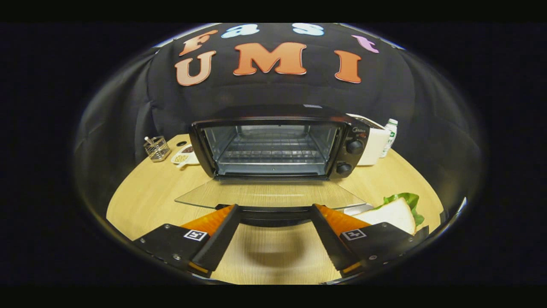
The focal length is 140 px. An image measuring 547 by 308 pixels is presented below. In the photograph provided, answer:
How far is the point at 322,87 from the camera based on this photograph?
0.633 metres

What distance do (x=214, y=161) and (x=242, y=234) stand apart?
20.2 centimetres

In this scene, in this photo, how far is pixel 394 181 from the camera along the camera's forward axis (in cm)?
32.3

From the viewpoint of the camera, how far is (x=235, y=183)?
1.116 ft

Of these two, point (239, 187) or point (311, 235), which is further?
point (239, 187)

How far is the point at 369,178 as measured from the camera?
0.348 m

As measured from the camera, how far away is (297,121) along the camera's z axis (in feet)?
0.741

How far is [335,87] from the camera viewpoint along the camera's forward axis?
24.48 inches

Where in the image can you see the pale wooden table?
(141, 201)

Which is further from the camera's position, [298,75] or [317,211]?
[298,75]

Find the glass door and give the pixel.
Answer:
(270, 194)

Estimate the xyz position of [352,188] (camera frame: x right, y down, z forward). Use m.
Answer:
(0.197, 0.085, 0.320)

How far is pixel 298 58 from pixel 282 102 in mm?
310

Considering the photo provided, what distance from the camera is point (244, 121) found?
0.225 meters

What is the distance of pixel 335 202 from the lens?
0.282m

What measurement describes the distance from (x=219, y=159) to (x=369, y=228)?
35.4 centimetres

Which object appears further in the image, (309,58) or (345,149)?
(309,58)

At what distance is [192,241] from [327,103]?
2.711 ft

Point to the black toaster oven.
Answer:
(277, 143)

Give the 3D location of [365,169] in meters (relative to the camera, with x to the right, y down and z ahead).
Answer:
(0.284, 0.035, 0.386)
